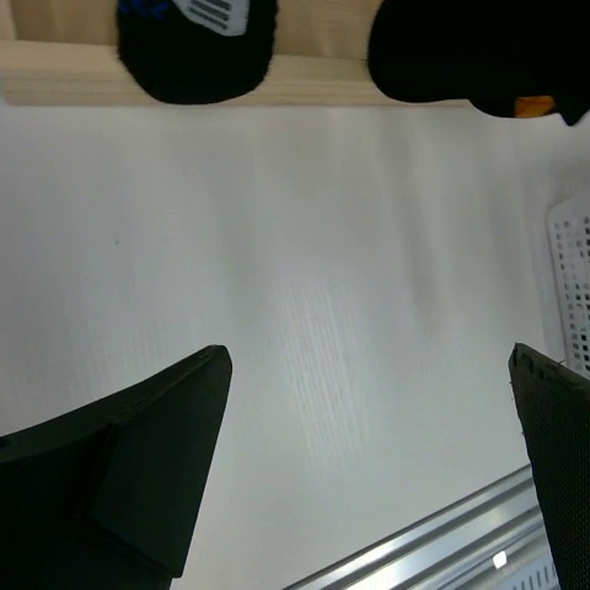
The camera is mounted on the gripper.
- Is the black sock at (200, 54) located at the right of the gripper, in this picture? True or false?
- False
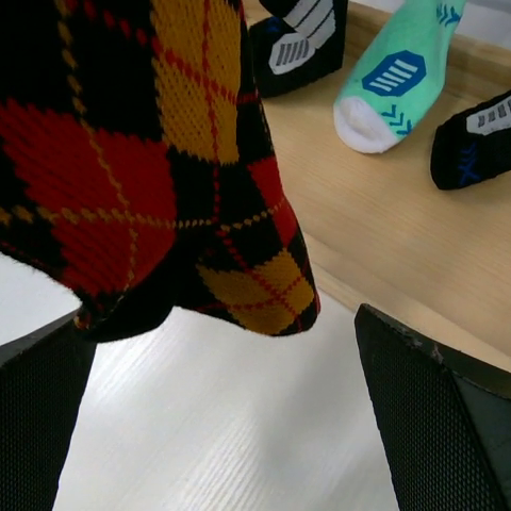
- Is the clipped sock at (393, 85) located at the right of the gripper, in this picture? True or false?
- True
